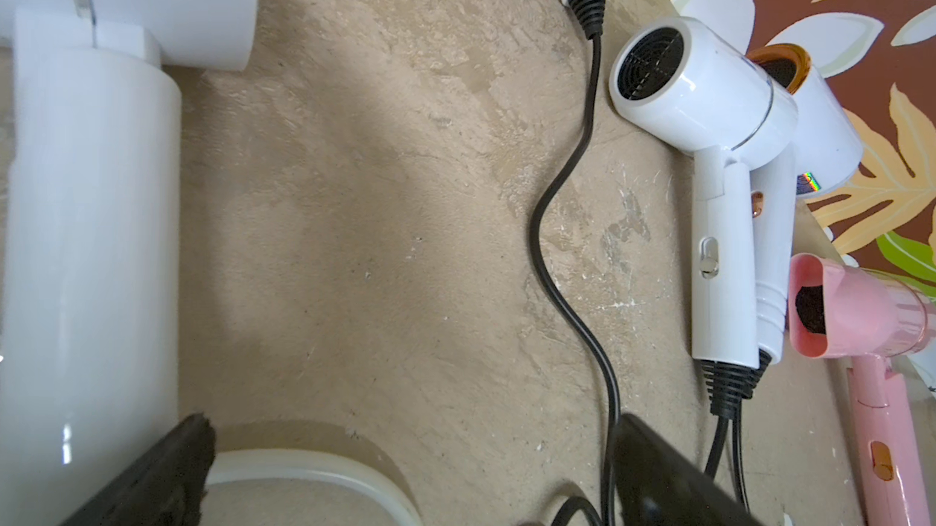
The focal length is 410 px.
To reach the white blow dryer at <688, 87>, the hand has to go right.
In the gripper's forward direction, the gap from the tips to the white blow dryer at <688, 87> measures seven inches.
